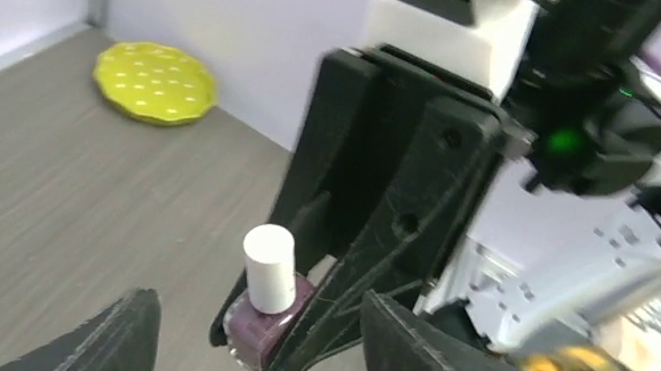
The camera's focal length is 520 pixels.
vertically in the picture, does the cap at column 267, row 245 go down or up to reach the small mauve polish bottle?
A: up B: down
B
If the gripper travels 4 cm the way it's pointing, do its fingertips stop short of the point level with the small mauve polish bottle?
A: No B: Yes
A
